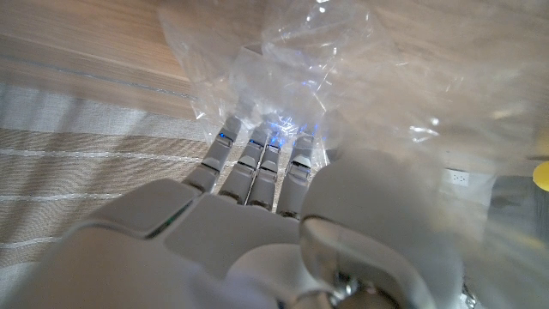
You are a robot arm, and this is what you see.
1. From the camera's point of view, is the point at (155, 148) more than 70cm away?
No.
